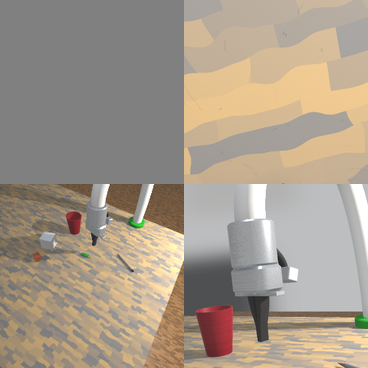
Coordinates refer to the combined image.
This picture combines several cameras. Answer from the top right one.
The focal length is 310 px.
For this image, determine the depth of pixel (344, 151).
16 centimeters
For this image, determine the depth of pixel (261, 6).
13 centimeters
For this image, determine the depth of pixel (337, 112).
15 centimeters
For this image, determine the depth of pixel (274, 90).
14 centimeters
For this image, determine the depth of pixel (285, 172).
16 centimeters
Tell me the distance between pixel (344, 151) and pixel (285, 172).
3 centimeters
